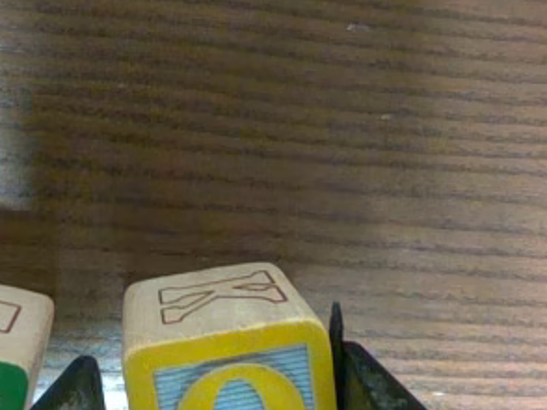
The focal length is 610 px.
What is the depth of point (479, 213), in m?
0.119
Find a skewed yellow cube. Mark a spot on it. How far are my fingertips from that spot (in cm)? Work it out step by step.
Where the fingertips would meet: pixel (202, 407), depth ≈ 9.5 cm
Skewed yellow cube: pixel (229, 373), depth ≈ 8.5 cm
Forward = object depth - fingertip depth = 8.5 - 9.5 = -1.0 cm
Right of the fingertips ≈ 0.4 cm
Down from the fingertips ≈ -0.8 cm
Straight-line distance = sqrt(forward^2 + right^2 + down^2) = sqrt((-1.0)^2 + 0.4^2 + (-0.8)^2) = 1.3 cm
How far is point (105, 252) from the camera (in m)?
0.112
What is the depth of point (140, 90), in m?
0.108
